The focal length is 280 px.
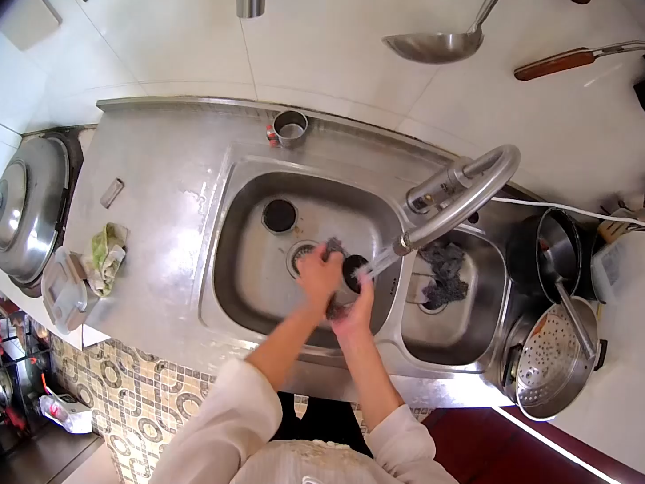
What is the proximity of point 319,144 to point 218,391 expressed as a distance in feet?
1.717

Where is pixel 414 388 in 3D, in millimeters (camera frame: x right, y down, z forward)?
(215, 340, 552)

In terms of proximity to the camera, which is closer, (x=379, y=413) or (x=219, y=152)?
(x=379, y=413)

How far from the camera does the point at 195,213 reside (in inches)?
21.67

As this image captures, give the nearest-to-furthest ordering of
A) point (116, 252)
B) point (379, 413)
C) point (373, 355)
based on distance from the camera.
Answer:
1. point (379, 413)
2. point (373, 355)
3. point (116, 252)

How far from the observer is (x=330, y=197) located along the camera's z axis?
2.339 ft

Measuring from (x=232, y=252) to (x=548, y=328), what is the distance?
939mm

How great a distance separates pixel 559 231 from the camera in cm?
54.1

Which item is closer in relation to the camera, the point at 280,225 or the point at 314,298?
the point at 314,298

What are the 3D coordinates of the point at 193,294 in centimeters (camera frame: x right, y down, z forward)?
(-27.7, 10.6, 53.0)

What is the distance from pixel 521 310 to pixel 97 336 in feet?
4.600

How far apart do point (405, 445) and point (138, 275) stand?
0.630 metres

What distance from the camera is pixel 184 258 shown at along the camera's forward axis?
538 millimetres

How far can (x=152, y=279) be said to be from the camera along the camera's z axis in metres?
0.531

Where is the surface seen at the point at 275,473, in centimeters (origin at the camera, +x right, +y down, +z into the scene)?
(-5.3, 23.6, 20.5)

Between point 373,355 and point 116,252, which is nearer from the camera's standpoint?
point 373,355

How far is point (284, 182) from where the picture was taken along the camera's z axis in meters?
0.703

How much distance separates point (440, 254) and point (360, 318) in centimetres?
37.9

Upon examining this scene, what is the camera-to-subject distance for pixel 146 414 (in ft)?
3.876

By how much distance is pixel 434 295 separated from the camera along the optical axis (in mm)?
709

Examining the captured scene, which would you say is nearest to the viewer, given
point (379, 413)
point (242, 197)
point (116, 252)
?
point (379, 413)

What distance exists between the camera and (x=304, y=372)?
22.40 inches

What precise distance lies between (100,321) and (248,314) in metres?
0.424
